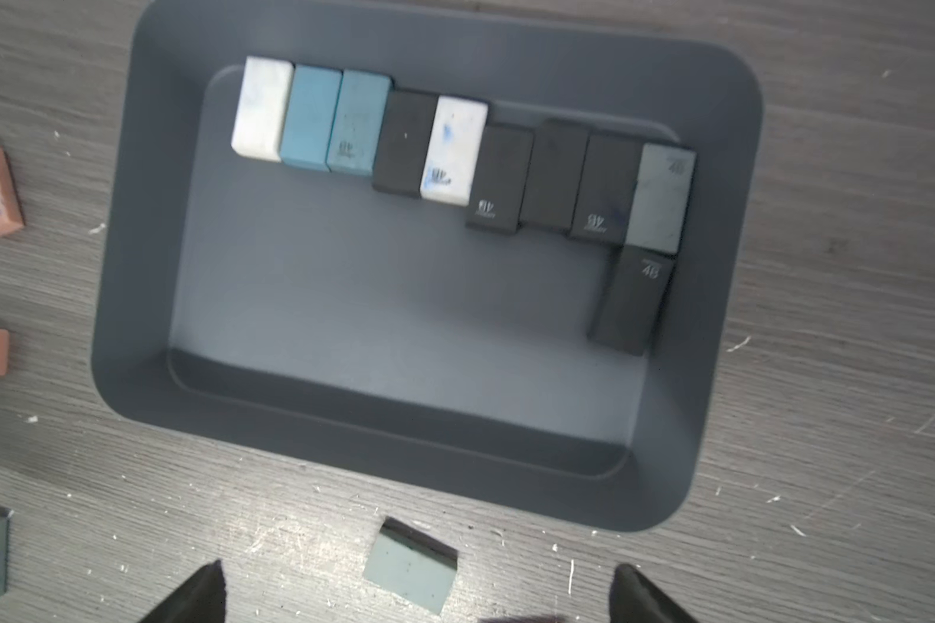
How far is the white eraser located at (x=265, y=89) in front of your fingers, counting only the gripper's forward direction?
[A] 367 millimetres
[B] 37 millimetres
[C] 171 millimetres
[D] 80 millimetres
[C] 171 millimetres
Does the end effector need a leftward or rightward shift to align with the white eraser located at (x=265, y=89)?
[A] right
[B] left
[B] left
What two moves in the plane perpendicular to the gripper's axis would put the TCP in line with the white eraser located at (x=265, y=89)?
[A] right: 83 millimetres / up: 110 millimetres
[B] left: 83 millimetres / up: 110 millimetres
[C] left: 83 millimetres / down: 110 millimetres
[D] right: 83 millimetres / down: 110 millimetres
[B] left: 83 millimetres / up: 110 millimetres
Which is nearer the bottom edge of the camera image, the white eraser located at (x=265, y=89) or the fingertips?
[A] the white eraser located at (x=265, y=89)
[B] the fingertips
[B] the fingertips
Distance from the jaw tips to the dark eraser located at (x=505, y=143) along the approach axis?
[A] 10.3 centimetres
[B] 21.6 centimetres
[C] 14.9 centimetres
[C] 14.9 centimetres
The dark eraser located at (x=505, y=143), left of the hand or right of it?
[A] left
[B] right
[B] right
